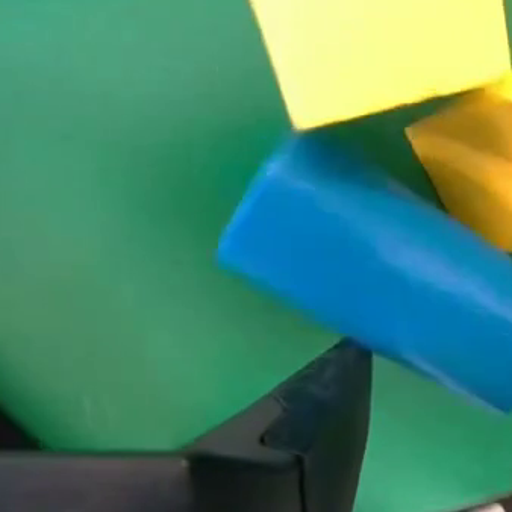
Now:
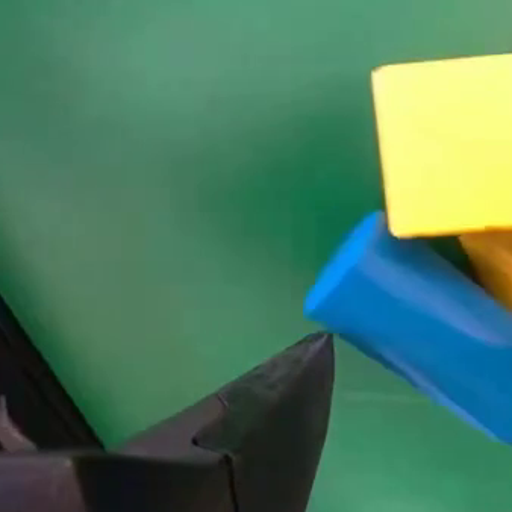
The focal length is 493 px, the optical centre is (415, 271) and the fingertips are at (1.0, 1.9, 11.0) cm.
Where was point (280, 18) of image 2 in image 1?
out of view
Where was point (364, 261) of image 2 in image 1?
[274, 185]
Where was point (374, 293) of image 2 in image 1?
[290, 216]
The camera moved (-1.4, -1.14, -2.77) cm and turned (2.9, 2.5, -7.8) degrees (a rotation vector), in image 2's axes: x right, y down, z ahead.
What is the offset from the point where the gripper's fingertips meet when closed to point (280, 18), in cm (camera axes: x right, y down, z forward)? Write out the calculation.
In image 1: out of view, so can't triangulate
Estimated depth: about 10.7 cm
Right of the camera = (x - centre x) * depth / focal length = (280 - 415) * 10.7 / 493 = -2.9 cm
Down from the camera = (y - centre y) * depth / focal length = (18 - 271) * 10.7 / 493 = -5.5 cm
Offset = (right, down, depth) - fingertips = (-2.9, -5.5, 10.7) - (1.0, 1.9, 11.0) = (-3.9, -7.4, -0.3) cm
Between the fingers? no
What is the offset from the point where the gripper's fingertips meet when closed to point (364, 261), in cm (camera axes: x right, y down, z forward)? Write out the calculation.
In image 1: (274, 185)
Lens distortion: small
With the camera's turn undone = (274, 185) rotated by (-2.9, -2.5, 7.8) degrees = (263, 190)
Disparity in x = 263 - 364 = -101 px
Pixels from centre = 263 - 415 = -152 px
Depth = (focal length * move right - pixels from centre * move ahead) / disparity = (493 * (-1.4) - (-152) * (-2.77)) / (-101) = (-690.2 - 421.04) / (-101) = -1111.24 / (-101) = 11.0 cm
Right of the camera = (x - centre x) * depth / focal length = (364 - 415) * 11.0 / 493 = -1.1 cm
Down from the camera = (y - centre y) * depth / focal length = (261 - 271) * 11.0 / 493 = -0.2 cm
Offset = (right, down, depth) - fingertips = (-1.1, -0.2, 11.0) - (1.0, 1.9, 11.0) = (-2.1, -2.1, 0.0) cm
Between the fingers? no
